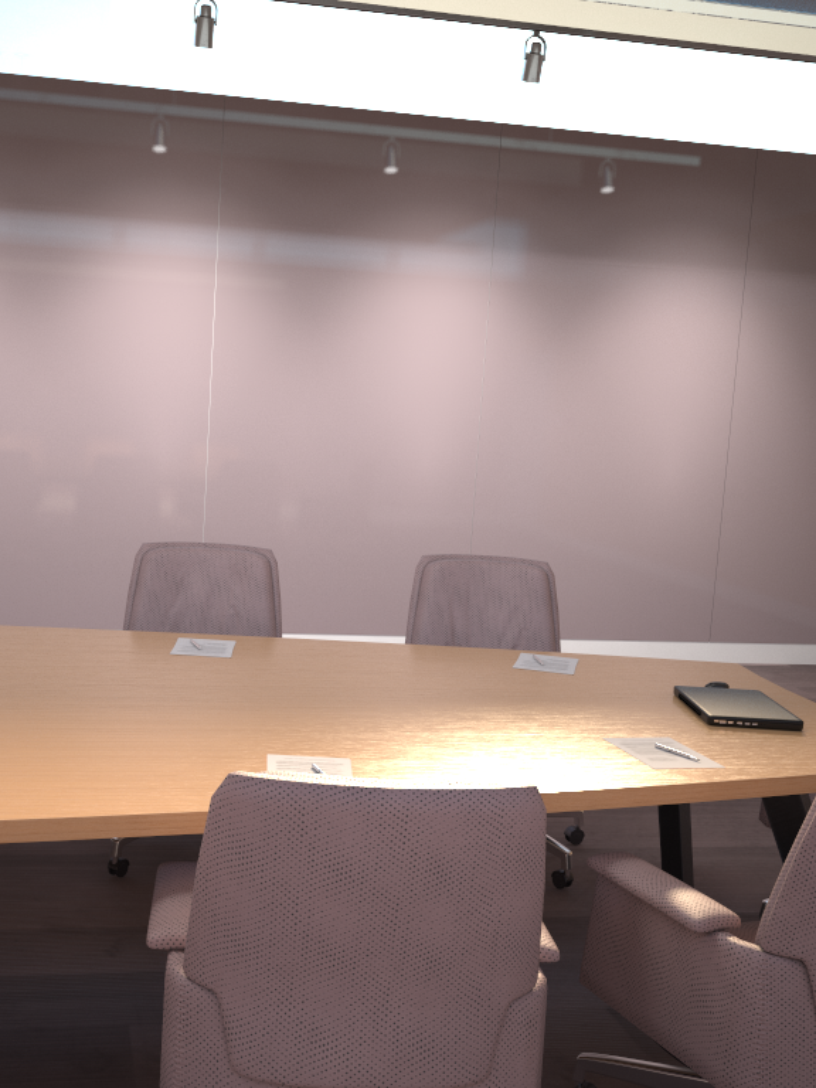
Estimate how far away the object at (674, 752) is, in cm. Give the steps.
Edge pixels: (654, 744), (699, 759)
Real size ≈ 10.3 cm
Size in the image = √((699 - 654)² + (759 - 744)²) = 47 px
Focal length ≈ 1260 px
Distance from the camera = focal length × real size / size in the image = 1260 × 10.3 / 47 = 276.1 cm
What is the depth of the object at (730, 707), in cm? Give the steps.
Edge pixels: (674, 687), (802, 728)
Real size ≈ 33.8 cm
Size in the image = √((802 - 674)² + (728 - 687)²) = 134 px
Distance from the camera = focal length × real size / size in the image = 1260 × 33.8 / 134 = 317.8 cm
